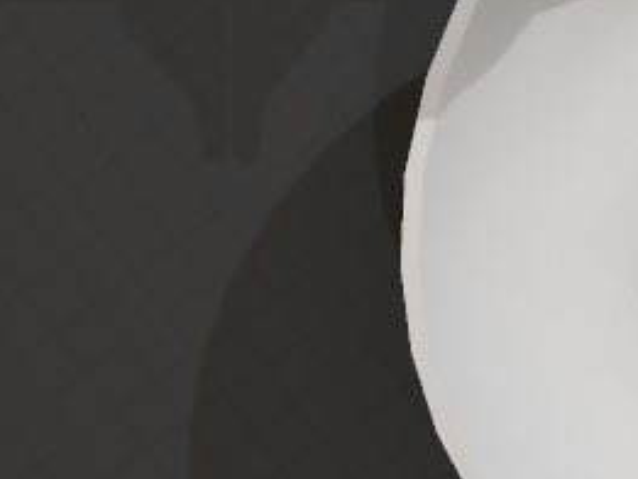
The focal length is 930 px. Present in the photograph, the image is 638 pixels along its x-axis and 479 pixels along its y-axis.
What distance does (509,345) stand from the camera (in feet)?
0.625

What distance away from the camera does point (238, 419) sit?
0.678ft

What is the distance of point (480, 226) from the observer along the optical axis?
0.185 m

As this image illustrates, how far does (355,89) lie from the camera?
202mm

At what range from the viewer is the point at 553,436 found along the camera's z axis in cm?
19.2

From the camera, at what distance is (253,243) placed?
0.203m

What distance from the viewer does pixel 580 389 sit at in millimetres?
200
